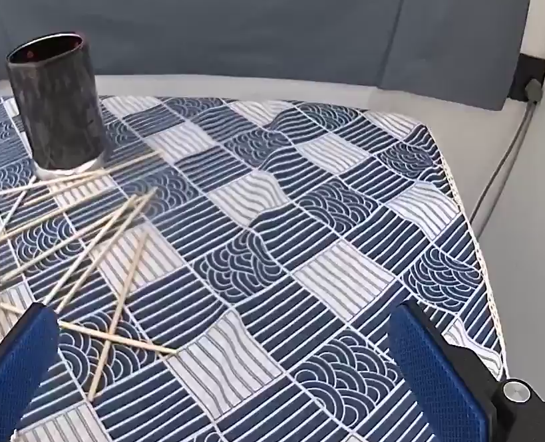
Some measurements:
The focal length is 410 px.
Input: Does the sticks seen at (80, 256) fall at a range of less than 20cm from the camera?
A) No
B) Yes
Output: A
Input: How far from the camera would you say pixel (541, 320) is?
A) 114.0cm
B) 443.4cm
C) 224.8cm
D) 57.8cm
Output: D
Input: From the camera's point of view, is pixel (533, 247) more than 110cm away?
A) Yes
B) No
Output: B
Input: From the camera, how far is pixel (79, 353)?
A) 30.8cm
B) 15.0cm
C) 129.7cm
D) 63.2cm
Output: A
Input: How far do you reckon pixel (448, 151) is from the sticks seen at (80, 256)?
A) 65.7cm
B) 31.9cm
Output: A
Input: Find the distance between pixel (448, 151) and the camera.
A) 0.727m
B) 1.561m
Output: A
